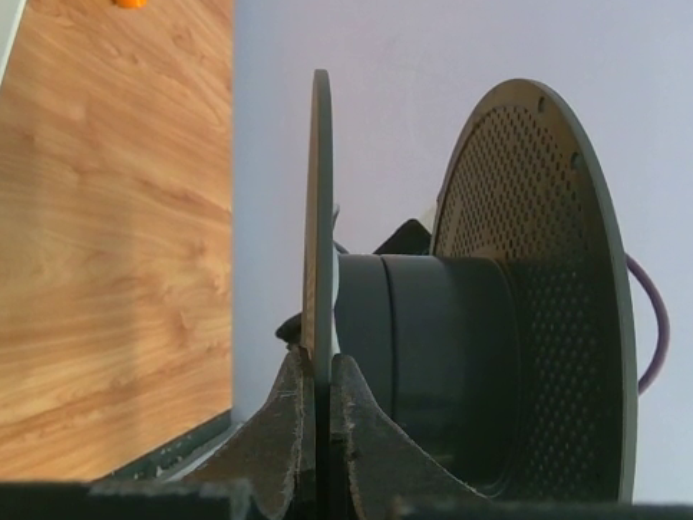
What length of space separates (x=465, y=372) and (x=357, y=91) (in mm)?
765

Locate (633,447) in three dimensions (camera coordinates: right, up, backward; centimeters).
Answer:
(5.9, -3.8, -12.6)

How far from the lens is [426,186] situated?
0.87 m

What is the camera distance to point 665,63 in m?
0.83

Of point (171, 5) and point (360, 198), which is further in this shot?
point (360, 198)

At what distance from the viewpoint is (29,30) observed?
0.42 metres

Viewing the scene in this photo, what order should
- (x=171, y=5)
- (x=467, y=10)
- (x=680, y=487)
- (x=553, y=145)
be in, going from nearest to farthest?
1. (x=553, y=145)
2. (x=171, y=5)
3. (x=680, y=487)
4. (x=467, y=10)

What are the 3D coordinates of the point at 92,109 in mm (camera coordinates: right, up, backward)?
(-206, 121, -502)

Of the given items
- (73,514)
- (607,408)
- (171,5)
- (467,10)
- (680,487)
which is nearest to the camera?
(73,514)

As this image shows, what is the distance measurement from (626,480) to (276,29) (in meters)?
0.89

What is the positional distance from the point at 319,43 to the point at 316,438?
2.865 feet

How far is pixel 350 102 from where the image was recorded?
892mm

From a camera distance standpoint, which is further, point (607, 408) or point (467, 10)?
point (467, 10)

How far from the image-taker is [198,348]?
710mm

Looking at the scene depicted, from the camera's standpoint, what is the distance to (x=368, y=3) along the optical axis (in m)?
0.90

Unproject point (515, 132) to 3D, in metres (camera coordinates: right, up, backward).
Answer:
(0.050, 0.037, -0.186)

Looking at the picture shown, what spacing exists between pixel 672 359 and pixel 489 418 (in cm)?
74.3

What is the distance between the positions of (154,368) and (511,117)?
0.50 meters

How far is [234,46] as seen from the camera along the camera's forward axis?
3.005ft

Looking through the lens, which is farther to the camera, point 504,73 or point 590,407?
point 504,73

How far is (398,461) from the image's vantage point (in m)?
0.08

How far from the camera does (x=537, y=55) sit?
0.86 m

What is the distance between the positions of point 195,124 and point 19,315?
14.15 inches
